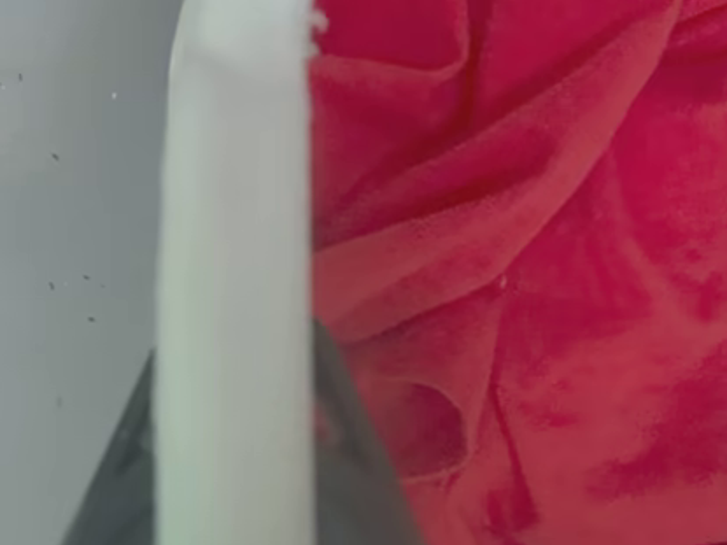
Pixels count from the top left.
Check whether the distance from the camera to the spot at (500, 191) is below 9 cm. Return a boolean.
False
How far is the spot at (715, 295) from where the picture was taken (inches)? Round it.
I'd say 8 in.
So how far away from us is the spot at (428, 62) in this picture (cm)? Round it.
Approximately 20 cm.
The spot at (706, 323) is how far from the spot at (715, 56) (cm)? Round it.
6 cm
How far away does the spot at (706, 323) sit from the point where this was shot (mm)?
It's 209 mm away.
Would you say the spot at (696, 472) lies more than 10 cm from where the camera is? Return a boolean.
True
